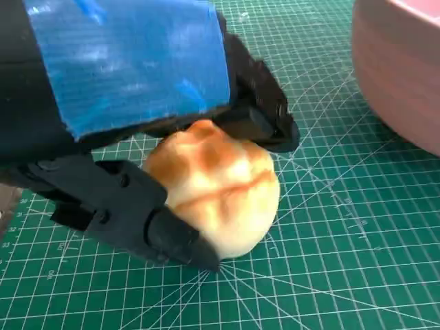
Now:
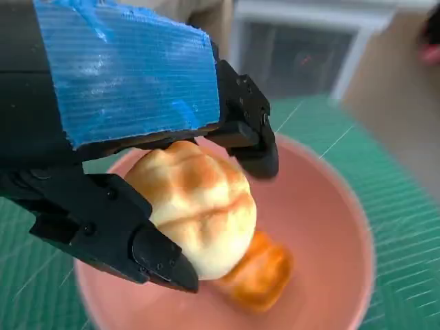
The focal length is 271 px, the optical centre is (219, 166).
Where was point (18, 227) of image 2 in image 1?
hidden
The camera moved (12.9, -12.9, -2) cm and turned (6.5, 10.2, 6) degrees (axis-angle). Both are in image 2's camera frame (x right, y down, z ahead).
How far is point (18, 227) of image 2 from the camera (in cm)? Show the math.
Same point in image 1: hidden, so can't triangulate
Estimated depth ~ 27.7 cm
